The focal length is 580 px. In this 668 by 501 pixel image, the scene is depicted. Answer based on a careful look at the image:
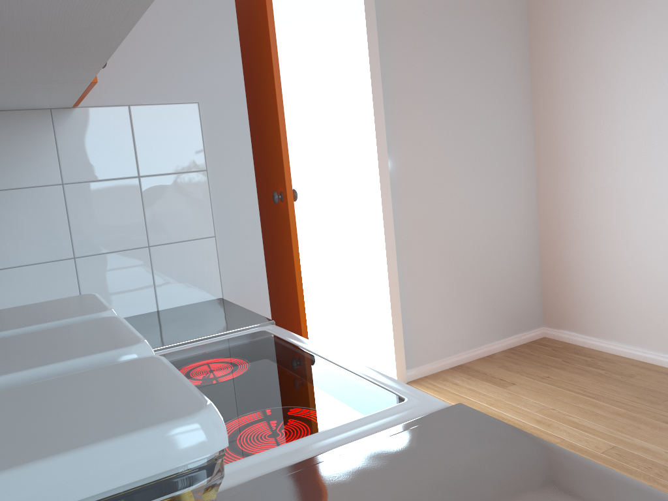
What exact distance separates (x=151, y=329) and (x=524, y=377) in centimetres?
229

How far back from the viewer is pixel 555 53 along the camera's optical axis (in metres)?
3.30

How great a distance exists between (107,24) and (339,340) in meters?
7.13

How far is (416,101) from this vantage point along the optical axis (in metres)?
3.08

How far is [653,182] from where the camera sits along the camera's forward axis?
292 cm

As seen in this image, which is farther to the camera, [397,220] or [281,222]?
[397,220]

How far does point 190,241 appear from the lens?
160 cm

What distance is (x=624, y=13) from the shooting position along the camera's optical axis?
2.92 meters

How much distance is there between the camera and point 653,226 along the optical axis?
9.70 feet

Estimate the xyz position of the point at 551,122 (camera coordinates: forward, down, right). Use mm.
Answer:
(3395, -715, 1379)

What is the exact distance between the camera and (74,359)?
0.91ft

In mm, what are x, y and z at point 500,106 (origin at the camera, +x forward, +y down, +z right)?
(3373, -802, 1073)

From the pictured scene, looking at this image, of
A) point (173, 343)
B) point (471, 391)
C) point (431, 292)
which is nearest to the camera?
point (173, 343)

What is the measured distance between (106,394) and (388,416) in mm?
613

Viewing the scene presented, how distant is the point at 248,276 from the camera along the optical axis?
1698 millimetres

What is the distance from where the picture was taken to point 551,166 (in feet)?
11.3

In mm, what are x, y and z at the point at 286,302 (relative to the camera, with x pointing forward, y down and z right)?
(1875, 189, -99)

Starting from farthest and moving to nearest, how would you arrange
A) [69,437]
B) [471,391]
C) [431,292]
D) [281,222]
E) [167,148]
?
[431,292] > [471,391] > [281,222] > [167,148] > [69,437]

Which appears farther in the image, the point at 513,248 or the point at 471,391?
the point at 513,248

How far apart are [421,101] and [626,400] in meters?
1.77

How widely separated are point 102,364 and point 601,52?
3.39 m

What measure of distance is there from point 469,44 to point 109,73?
7.66ft

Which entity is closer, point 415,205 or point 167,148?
point 167,148
